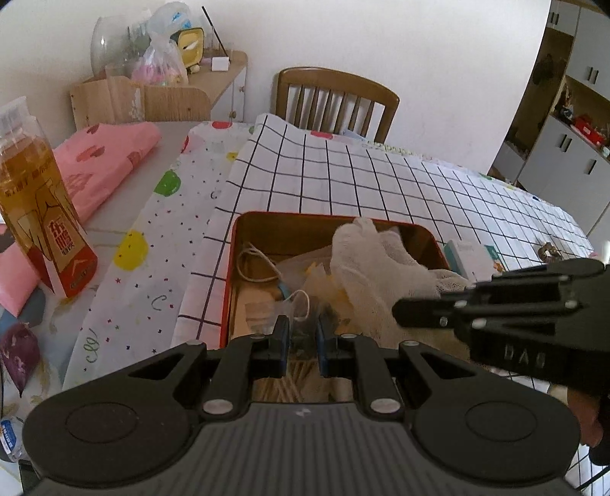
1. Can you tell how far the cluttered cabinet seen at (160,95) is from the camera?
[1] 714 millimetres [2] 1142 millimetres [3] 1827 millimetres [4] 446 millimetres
[4] 446 millimetres
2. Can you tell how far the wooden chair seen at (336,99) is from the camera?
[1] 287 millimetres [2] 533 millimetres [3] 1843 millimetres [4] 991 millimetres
[4] 991 millimetres
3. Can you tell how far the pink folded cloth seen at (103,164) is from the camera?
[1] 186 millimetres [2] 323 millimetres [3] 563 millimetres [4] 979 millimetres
[2] 323 millimetres
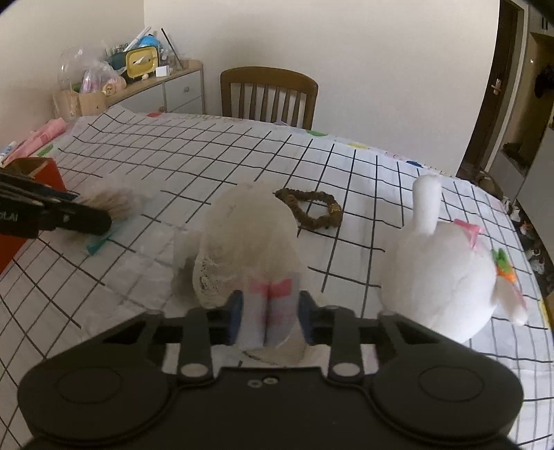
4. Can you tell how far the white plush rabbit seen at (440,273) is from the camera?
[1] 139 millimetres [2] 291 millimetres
[1] 139 millimetres
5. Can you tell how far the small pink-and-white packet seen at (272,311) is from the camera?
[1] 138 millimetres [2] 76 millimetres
[1] 138 millimetres
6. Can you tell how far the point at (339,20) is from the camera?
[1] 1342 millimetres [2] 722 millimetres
[2] 722 millimetres
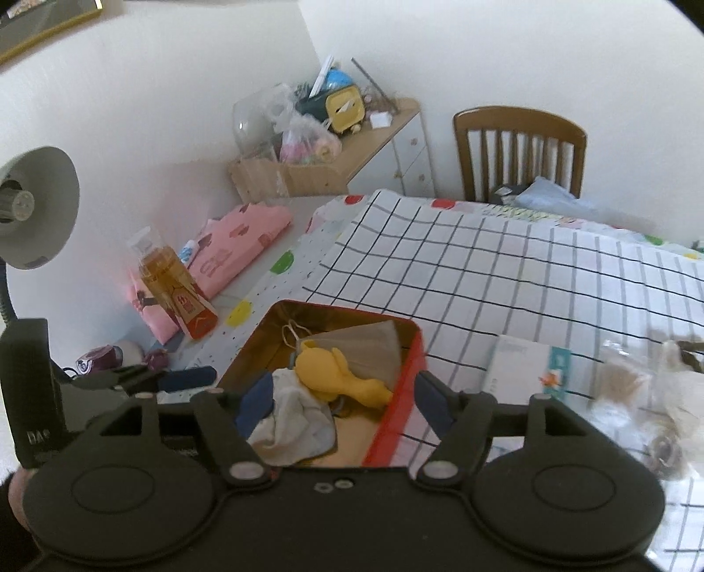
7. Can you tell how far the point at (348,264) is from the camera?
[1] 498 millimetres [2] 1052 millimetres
[1] 498 millimetres
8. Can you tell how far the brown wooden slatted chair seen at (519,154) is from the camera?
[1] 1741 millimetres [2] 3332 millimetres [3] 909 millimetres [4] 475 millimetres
[3] 909 millimetres
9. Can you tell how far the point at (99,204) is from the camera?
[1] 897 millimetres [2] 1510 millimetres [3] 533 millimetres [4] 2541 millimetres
[3] 533 millimetres
